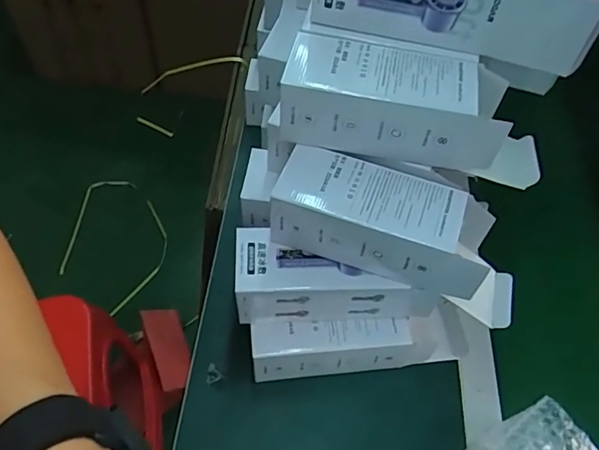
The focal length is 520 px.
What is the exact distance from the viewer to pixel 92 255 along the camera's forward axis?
1.754 meters

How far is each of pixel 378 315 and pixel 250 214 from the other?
0.550 feet

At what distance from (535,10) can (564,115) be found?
0.622 meters

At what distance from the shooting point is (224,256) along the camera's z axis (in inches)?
28.03

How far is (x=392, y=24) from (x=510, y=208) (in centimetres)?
65.8

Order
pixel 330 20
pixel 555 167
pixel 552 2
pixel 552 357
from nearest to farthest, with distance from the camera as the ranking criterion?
pixel 552 2
pixel 330 20
pixel 552 357
pixel 555 167

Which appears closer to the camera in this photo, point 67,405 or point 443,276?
point 67,405

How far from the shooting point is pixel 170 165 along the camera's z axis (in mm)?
1618

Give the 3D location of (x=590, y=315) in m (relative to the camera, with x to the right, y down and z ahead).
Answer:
(0.409, 0.128, 0.729)

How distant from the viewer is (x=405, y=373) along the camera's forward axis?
0.579m

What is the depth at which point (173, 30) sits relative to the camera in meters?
1.658

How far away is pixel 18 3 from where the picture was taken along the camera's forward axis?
168.3 centimetres

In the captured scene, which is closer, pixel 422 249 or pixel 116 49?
pixel 422 249

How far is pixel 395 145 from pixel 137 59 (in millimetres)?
1501

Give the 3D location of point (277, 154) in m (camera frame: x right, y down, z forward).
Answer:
(-0.023, -0.073, 0.540)

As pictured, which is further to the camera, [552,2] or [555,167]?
[555,167]

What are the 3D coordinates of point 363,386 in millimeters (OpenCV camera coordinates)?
(72, 179, 575)

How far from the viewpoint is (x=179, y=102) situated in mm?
1623

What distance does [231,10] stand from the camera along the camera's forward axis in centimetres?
155.4

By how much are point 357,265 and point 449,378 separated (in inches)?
7.73

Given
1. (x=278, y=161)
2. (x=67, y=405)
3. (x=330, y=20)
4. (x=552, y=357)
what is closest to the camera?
(x=67, y=405)

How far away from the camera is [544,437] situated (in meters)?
0.478

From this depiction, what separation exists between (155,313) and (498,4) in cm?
102.3
